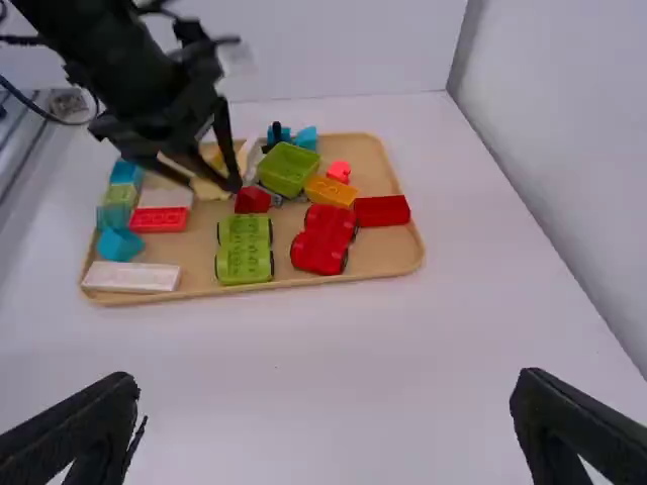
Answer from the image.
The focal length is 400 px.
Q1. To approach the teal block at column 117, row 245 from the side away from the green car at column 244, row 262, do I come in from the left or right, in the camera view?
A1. Left.

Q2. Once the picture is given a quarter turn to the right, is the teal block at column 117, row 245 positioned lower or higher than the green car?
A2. Higher.

